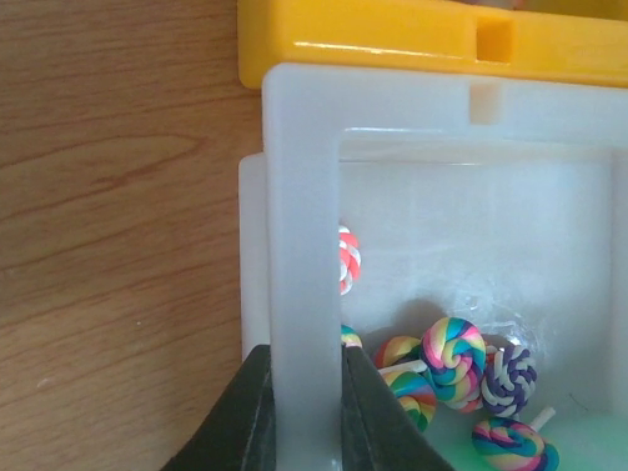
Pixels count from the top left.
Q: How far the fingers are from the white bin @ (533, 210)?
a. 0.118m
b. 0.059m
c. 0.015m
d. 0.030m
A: a
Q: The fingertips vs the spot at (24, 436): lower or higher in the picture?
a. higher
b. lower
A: a
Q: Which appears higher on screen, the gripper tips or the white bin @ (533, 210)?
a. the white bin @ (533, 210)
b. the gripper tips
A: a
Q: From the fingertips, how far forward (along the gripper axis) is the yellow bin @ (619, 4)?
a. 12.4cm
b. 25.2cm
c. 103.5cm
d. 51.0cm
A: a
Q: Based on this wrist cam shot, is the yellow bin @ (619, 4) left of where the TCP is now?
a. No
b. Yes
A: a
